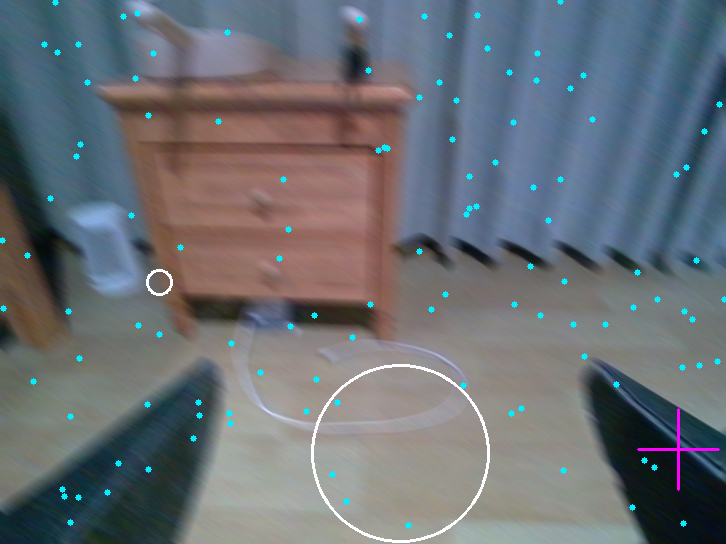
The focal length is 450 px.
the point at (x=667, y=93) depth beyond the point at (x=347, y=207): 5.7 in.
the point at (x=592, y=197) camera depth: 42.1 in.
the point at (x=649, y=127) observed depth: 38.3 in.
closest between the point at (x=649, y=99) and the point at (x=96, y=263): The point at (x=649, y=99).
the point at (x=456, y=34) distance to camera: 36.9 in.
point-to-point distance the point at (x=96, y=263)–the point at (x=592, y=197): 47.3 in.
